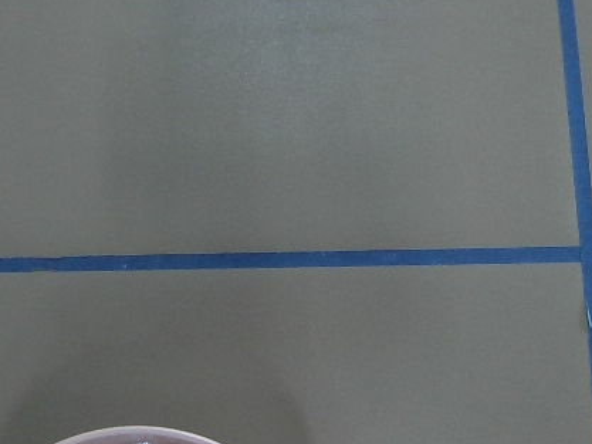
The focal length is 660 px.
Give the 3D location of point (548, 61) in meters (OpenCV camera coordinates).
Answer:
(0.164, -0.105, 0.443)

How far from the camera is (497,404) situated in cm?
40.9

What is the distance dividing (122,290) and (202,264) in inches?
2.13

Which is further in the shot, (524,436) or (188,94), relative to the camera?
(188,94)

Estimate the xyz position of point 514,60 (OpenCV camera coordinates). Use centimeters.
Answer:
(14.2, -10.6, 44.3)

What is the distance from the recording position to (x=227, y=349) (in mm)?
412

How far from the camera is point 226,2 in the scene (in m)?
0.447

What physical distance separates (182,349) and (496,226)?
21.3 centimetres

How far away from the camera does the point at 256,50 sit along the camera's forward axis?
1.450 ft

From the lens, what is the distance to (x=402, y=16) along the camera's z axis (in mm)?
447

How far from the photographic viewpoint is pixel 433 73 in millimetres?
441

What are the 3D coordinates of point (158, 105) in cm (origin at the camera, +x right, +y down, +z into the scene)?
(-9.3, -7.8, 43.5)

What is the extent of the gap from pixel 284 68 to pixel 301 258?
128 millimetres

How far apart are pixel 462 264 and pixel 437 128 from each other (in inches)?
3.52

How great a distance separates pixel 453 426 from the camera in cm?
40.7

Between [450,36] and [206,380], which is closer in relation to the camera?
[206,380]

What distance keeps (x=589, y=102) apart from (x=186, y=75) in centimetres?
26.3

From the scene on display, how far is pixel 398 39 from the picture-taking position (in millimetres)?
444

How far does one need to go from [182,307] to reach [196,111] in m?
0.130

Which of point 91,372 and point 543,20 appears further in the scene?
point 543,20

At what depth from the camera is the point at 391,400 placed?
409mm
